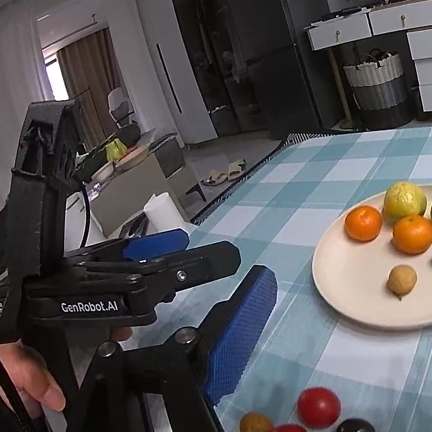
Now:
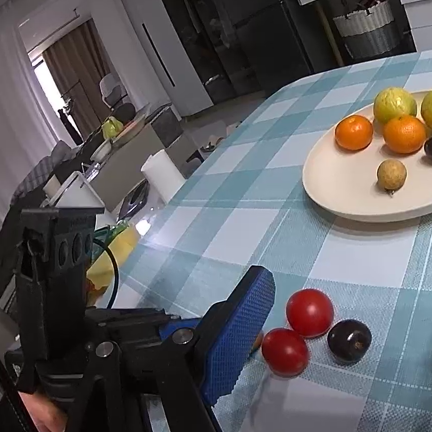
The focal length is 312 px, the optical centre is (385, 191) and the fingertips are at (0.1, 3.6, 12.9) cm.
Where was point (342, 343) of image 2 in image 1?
out of view
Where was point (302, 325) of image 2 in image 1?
[310, 418]
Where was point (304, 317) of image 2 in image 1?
[313, 411]
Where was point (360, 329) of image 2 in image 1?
[366, 428]
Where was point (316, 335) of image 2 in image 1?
[323, 426]
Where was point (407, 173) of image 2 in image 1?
[417, 279]
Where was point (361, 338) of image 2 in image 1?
out of view
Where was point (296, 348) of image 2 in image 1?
out of view
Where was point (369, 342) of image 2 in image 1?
out of view
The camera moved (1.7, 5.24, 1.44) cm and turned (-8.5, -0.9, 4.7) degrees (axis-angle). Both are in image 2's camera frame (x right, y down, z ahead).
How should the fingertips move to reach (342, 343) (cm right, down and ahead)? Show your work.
In image 1: out of view, so can't triangulate
Estimated depth ≈ 16.8 cm
Right of the camera ≈ -2.6 cm
Down from the camera ≈ 9.0 cm
From the fingertips = (right, down, depth) - fingertips = (-2.6, 9.0, 16.8) - (0.1, 3.6, 12.9) = (-2.7, 5.4, 3.9) cm
Between the fingers? no
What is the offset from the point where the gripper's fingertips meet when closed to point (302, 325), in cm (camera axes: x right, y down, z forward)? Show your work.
In image 1: (310, 418)
Lens distortion: too large to triangulate
Estimated depth ≈ 18.2 cm
Right of the camera ≈ -5.4 cm
Down from the camera ≈ 8.7 cm
From the fingertips = (right, down, depth) - fingertips = (-5.4, 8.7, 18.2) - (0.1, 3.6, 12.9) = (-5.5, 5.1, 5.3) cm
Between the fingers? no
